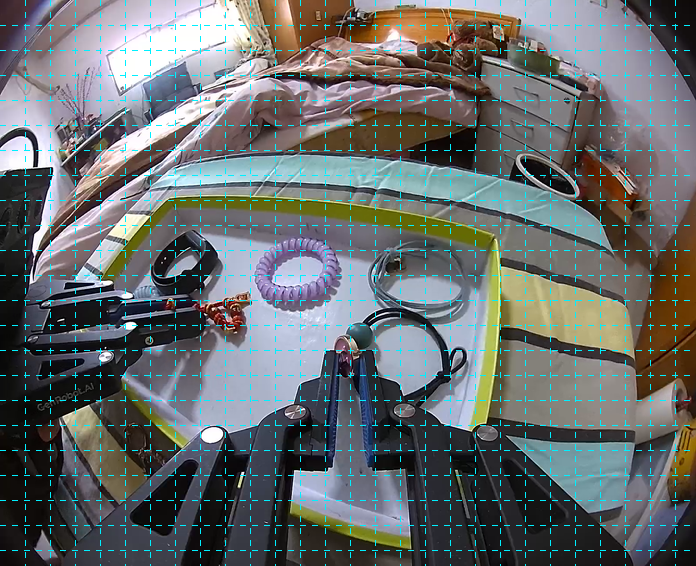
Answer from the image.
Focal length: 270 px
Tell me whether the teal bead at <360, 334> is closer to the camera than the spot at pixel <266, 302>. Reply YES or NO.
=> YES
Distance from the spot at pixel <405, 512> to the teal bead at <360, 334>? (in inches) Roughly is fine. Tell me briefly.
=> It comes to 4 inches.
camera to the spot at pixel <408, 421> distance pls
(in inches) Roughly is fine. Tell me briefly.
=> 3 inches from the camera.
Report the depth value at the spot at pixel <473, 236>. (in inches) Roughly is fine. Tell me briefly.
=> Approximately 5 inches.
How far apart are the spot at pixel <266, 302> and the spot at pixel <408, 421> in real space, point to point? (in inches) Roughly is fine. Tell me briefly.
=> About 5 inches.
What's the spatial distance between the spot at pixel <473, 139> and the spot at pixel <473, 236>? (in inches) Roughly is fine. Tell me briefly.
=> I get 49 inches.
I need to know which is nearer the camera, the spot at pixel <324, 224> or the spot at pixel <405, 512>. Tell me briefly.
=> The nearer one is the spot at pixel <405, 512>.
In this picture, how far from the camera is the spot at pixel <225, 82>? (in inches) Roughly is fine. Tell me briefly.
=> That's 64 inches.
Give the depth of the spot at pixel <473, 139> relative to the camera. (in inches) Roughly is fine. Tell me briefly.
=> That's 40 inches.
